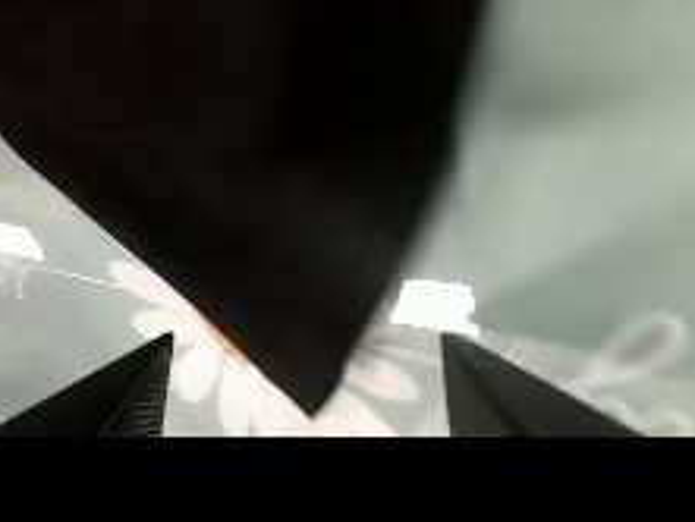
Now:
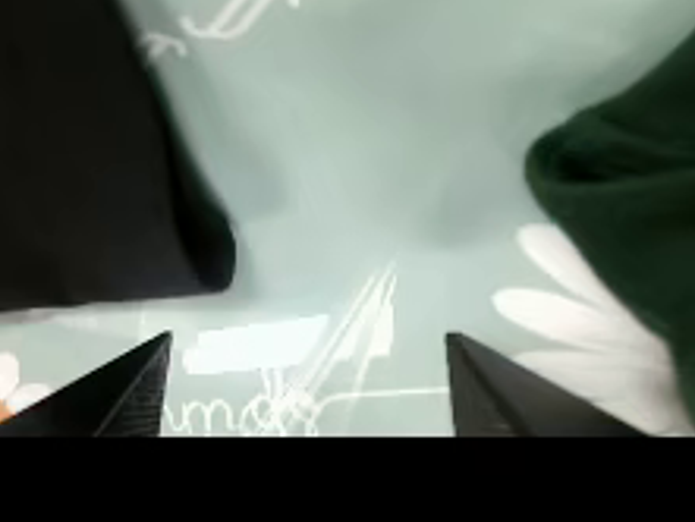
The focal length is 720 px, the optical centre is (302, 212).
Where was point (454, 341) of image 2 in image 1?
on the gripper
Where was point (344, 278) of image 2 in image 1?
out of view
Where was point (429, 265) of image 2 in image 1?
out of view
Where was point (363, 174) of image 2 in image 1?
out of view
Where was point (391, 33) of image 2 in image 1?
out of view
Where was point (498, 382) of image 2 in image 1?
on the gripper
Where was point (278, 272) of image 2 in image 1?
out of view
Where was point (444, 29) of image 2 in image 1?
out of view
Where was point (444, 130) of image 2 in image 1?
out of view
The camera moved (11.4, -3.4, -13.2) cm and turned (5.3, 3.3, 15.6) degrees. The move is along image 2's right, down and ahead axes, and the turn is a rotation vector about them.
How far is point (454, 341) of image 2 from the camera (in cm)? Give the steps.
Same point in image 1: it moves with the camera, so can't triangulate
Depth by eye ~ 18.9 cm
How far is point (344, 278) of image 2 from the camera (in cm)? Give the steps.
Same point in image 1: out of view, so can't triangulate
Depth by eye ~ 23.5 cm
